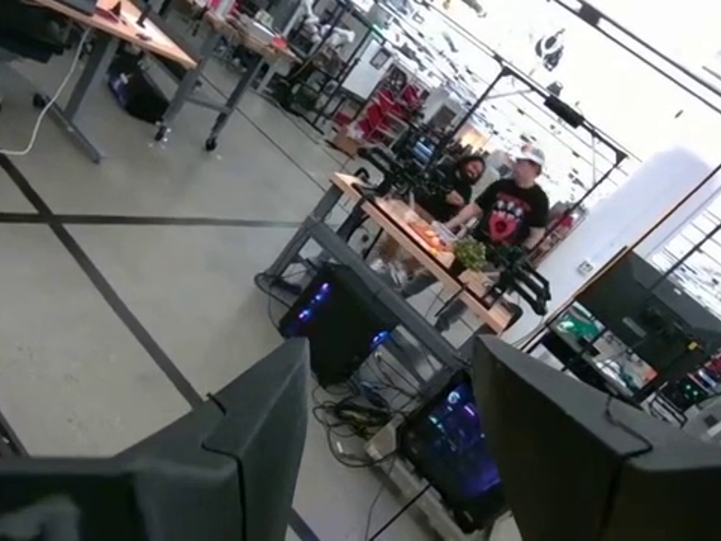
the point at [690, 244] depth beyond the point at [14, 365]: 8 feet
the point at [196, 107] → the point at [400, 42] length: 7 feet
the point at [14, 365] to the point at [398, 323] dist: 5 feet
depth offset the point at [262, 160] relative to the point at [141, 167]: 6 feet
the point at [398, 323] depth value: 8 feet
measured depth of the point at [400, 42]: 15 feet
